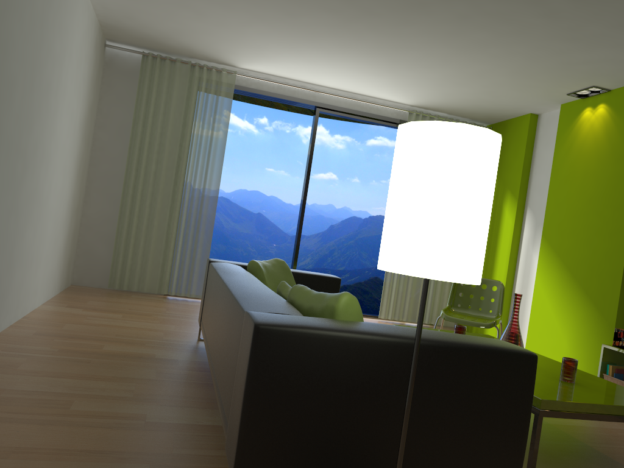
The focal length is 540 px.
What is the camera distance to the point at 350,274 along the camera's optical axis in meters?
12.7

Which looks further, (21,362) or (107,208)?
(107,208)

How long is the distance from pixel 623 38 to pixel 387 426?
3.56m

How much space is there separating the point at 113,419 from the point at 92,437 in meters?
0.21

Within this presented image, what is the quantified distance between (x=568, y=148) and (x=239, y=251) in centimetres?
830

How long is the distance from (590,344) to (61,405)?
4.30 meters

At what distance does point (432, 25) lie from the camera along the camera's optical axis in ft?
13.6

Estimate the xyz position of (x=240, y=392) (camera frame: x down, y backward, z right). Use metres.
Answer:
(0.49, -1.69, -0.22)

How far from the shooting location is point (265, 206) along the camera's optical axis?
12563 mm

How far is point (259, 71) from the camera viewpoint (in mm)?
6053

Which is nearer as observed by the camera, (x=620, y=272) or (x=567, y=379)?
(x=567, y=379)

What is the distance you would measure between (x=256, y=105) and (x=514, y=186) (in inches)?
299

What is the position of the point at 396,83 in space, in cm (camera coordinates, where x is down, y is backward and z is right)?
(-160, -573, 89)

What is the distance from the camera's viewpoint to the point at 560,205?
5.40 meters

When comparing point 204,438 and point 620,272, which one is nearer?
point 204,438

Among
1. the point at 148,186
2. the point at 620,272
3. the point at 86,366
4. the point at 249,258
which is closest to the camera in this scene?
the point at 86,366

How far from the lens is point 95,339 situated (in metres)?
3.65

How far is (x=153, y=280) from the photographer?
590cm

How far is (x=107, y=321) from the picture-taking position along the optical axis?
427 centimetres

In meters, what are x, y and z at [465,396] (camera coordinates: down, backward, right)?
(0.54, -1.80, 0.51)

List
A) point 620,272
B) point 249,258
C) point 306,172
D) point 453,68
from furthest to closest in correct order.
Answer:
point 249,258 > point 306,172 > point 453,68 > point 620,272

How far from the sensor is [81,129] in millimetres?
5145

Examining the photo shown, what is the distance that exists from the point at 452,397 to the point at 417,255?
68cm
